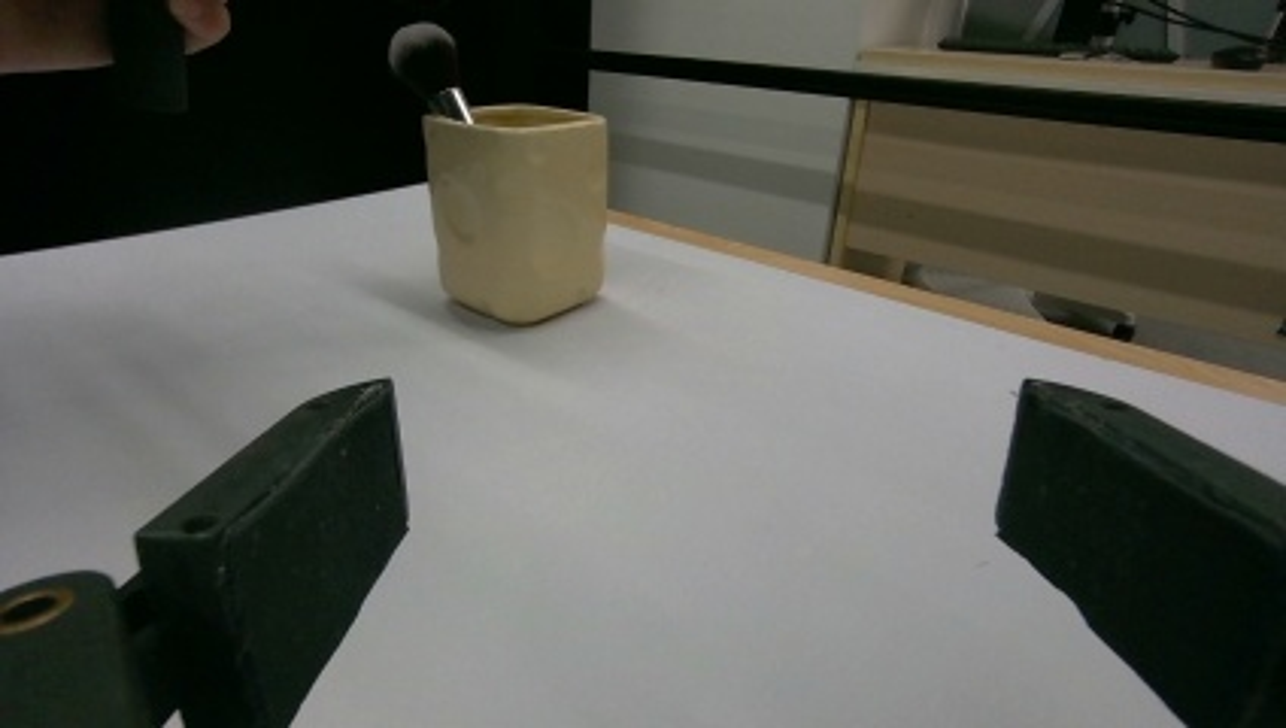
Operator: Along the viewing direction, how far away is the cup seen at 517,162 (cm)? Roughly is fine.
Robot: Somewhere near 33 centimetres.
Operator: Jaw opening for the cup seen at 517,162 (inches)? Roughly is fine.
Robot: My estimate is 4 inches.
